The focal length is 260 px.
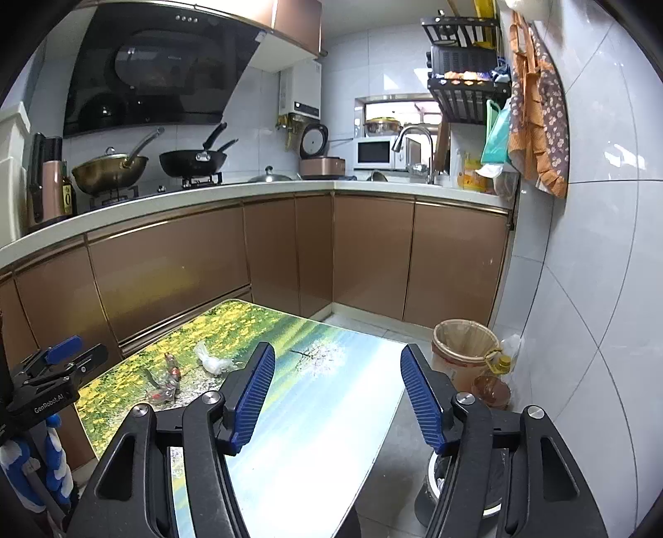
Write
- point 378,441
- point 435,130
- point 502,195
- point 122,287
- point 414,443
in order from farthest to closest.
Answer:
point 435,130, point 502,195, point 414,443, point 122,287, point 378,441

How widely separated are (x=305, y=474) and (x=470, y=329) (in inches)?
35.70

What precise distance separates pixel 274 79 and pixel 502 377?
6.995 feet

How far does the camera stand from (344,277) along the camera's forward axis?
57.04 inches

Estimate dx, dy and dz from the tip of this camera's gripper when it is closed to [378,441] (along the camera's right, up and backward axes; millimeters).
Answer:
(60, -201, -195)

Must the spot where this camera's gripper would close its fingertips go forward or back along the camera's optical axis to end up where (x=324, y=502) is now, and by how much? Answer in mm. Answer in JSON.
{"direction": "forward", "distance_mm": 103}

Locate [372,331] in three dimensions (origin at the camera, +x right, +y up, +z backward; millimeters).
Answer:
(195, -273, -1404)

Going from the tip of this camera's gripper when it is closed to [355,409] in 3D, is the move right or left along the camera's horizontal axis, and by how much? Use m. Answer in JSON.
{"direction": "right", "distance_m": 0.029}

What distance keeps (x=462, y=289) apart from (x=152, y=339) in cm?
126.4

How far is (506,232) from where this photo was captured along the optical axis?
0.913 metres

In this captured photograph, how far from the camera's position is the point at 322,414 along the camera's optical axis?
1.236ft

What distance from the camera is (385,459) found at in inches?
26.83

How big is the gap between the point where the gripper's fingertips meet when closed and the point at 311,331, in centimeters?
49.1

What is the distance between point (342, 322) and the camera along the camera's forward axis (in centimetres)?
149.7

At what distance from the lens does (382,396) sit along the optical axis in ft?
1.355

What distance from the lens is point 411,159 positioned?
4.858ft

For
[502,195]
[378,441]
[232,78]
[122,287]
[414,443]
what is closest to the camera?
[378,441]

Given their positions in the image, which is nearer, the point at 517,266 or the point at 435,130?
the point at 517,266

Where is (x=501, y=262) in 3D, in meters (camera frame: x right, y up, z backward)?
(0.725, 0.090, -0.966)

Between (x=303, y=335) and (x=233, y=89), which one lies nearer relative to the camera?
(x=303, y=335)

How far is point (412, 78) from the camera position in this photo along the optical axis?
1.301 metres

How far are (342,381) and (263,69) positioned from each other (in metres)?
1.850

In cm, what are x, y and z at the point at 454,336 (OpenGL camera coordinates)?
(48.3, -22.3, -96.5)

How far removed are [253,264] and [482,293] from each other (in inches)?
39.96

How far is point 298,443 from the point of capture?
322mm

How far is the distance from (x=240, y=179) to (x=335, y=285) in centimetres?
88.1

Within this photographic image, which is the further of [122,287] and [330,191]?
[330,191]
